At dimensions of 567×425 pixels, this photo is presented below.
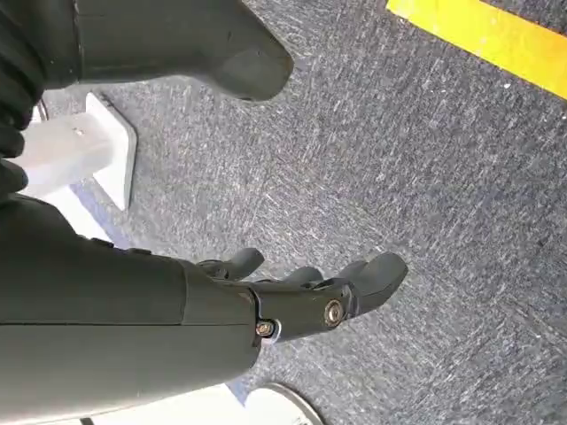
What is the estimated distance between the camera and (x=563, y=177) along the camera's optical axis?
0.501m

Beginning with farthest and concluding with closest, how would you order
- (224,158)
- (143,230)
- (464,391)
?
(143,230), (224,158), (464,391)

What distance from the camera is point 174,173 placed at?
1.121 m

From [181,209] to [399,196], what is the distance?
0.696 meters

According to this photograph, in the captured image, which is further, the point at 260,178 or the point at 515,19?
the point at 260,178

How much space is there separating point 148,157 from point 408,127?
32.84 inches

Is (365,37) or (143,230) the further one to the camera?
(143,230)

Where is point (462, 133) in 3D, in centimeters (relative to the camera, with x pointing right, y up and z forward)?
(27.3, 12.1, 57.2)

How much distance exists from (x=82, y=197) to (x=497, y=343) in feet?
5.162

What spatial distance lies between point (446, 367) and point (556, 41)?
0.563m

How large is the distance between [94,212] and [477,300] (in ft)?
4.774

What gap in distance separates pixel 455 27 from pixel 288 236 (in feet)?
1.728

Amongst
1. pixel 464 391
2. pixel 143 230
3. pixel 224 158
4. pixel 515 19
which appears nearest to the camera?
pixel 515 19

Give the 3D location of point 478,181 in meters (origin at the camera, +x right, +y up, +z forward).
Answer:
(0.300, 0.047, 0.575)

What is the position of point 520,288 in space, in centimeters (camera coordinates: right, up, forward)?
(36.9, -11.8, 57.7)

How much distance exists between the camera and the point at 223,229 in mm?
1038

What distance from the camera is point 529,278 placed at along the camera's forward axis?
22.21 inches

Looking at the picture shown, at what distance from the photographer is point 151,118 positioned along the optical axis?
111.6 centimetres

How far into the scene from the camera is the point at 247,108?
86.4cm

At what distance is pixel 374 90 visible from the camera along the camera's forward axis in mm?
649

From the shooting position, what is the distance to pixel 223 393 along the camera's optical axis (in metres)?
1.256

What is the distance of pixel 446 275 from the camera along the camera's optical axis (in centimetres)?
65.3
